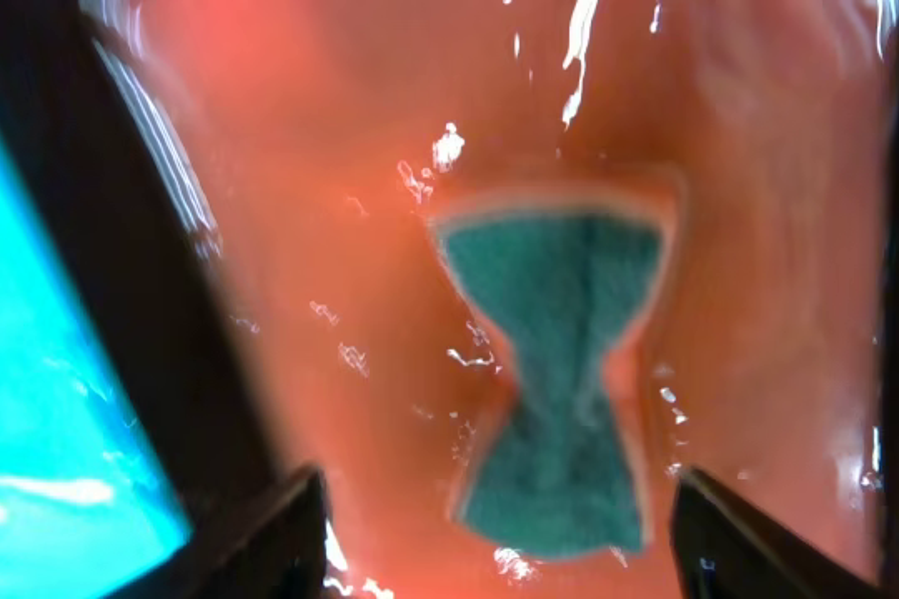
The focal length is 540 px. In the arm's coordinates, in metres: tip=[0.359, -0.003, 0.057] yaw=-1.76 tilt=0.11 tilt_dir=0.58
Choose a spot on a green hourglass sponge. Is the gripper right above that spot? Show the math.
Green hourglass sponge: at (553, 400)
Spot straight below the gripper: (510, 394)
Offset right in the picture: about 0.010 m
Offset up in the picture: about 0.000 m
Picture right, in the arm's axes = (cos(yaw), sin(yaw)) = (cos(-1.76), sin(-1.76)) = (-0.188, -0.982)
Picture up, in the arm's axes = (-sin(yaw), cos(yaw)) = (0.982, -0.188)
Move = offset right * picture right + offset up * picture up = 0.010 * (-0.188, -0.982) + 0.000 * (0.982, -0.188) = (-0.002, -0.010) m
New position = tip + move = (0.359, -0.003) + (-0.002, -0.010) = (0.357, -0.013) m
Distance to move = sqrt((-0.002)^2 + (-0.010)^2) = 0.010 m
Lined up (within 0.02 m)? 0.010 < 0.02, so yes
